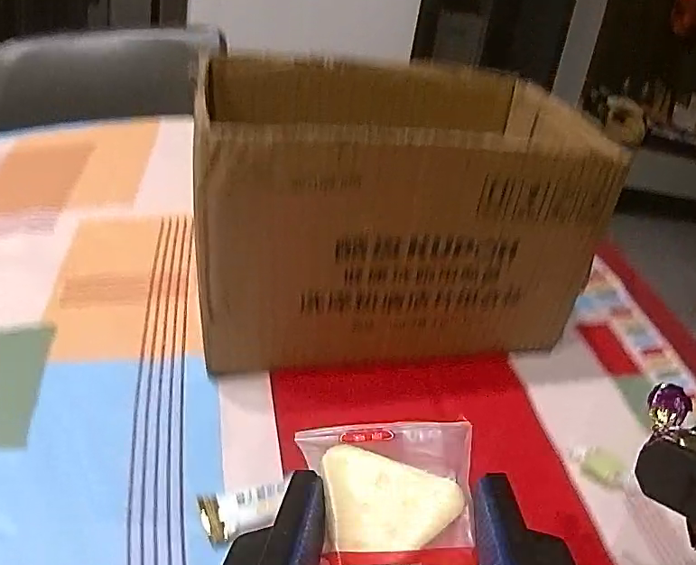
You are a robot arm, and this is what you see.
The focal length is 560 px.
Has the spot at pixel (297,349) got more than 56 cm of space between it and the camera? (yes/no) No.
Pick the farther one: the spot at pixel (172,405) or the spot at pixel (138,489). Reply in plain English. The spot at pixel (172,405) is the farther one.
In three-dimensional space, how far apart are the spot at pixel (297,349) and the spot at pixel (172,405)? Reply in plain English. roughly 7.9 cm
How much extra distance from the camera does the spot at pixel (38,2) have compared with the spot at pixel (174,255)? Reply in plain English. Just about 218.2 cm.
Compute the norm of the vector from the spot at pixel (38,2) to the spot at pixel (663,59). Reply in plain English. Approximately 340.3 cm.
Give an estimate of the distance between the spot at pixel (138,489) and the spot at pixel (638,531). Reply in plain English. Somewhere around 26.8 cm.
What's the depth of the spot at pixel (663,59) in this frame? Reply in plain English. The camera is 225.3 cm from the spot at pixel (663,59).
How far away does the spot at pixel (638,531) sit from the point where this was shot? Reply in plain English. Roughly 25.2 cm.
